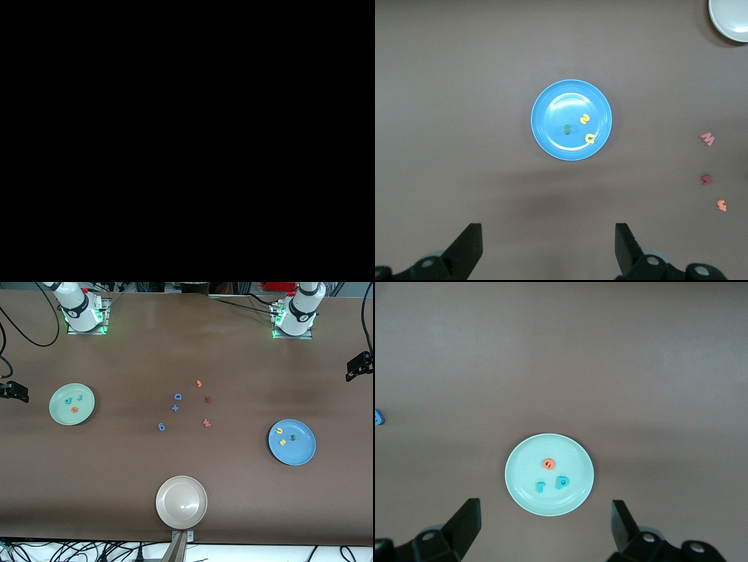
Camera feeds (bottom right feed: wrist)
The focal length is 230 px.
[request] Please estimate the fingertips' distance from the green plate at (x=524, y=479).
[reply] 37 centimeters
